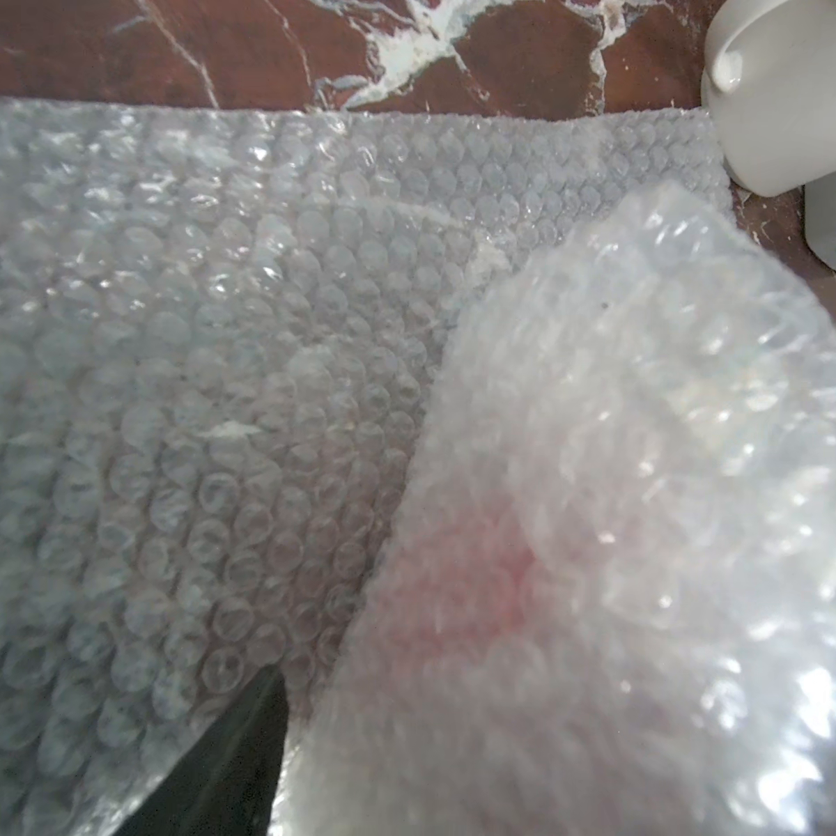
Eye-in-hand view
Camera view: the bubble wrap located at column 112, row 318 left or right of the gripper?
To reach the bubble wrap located at column 112, row 318, the hand has to go left.
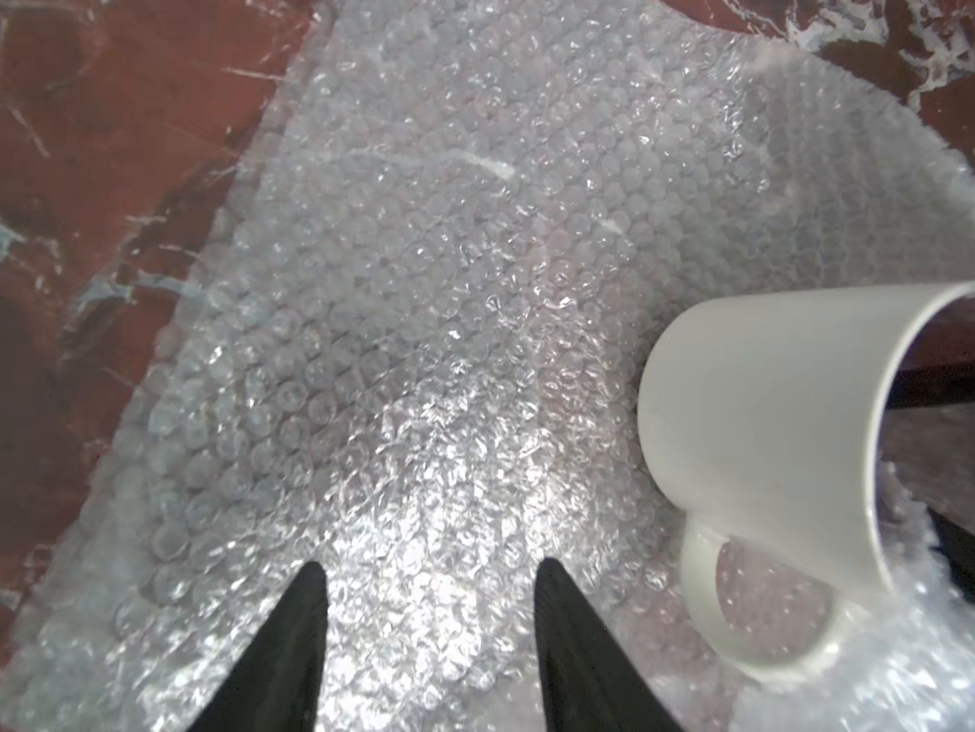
Camera view: the bubble wrap located at column 535, row 163 left or right of the gripper?
To reach the bubble wrap located at column 535, row 163, the hand has to go right.
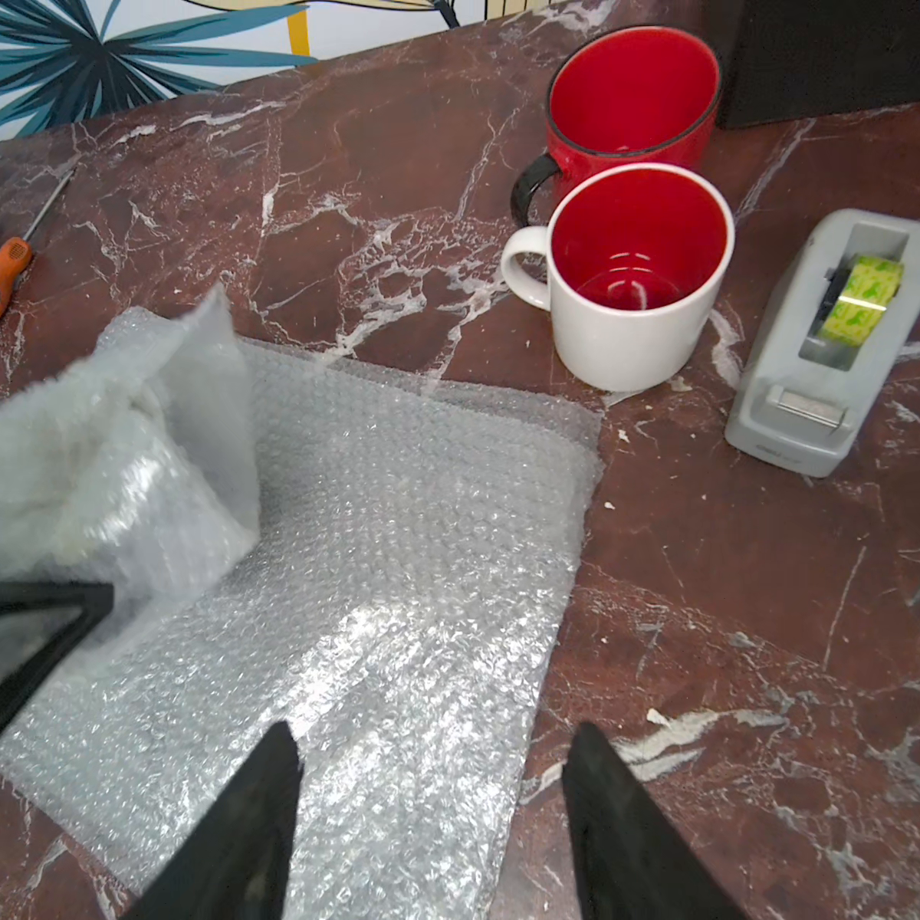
Camera view: the bubble wrap located at column 376, row 630 left or right of the gripper?
To reach the bubble wrap located at column 376, row 630, the hand has to go left.
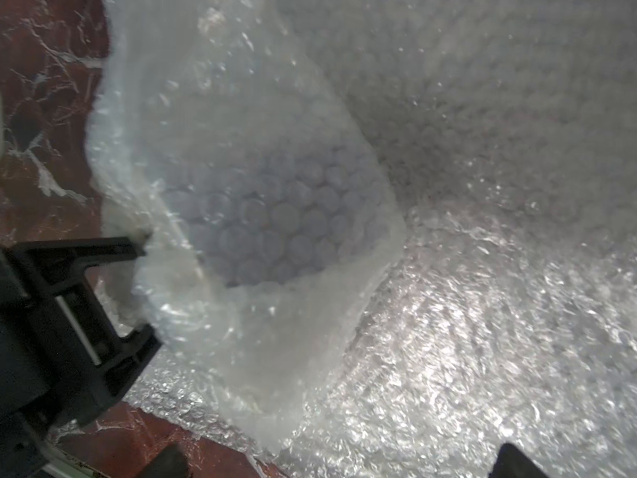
Camera view: the bubble wrap located at column 603, row 104 left or right of the gripper?
To reach the bubble wrap located at column 603, row 104, the hand has to go right.
